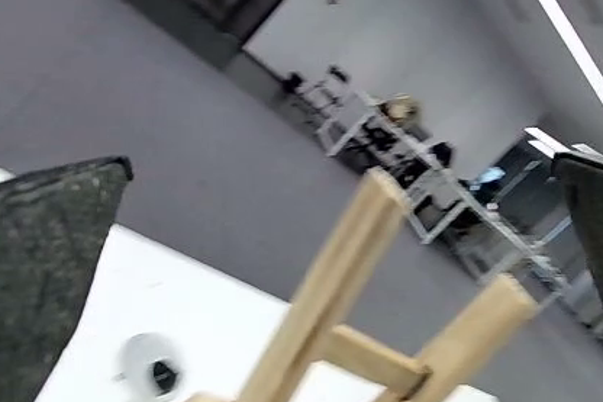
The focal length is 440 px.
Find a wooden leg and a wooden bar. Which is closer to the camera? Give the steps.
Wooden leg: pixel (341, 269), depth ≈ 26.4 cm
Wooden bar: pixel (351, 349), depth ≈ 29.7 cm
Comparison: 26.4 < 29.7
Answer: wooden leg
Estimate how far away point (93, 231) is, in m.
0.082
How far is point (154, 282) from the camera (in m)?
0.404
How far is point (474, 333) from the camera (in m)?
0.337
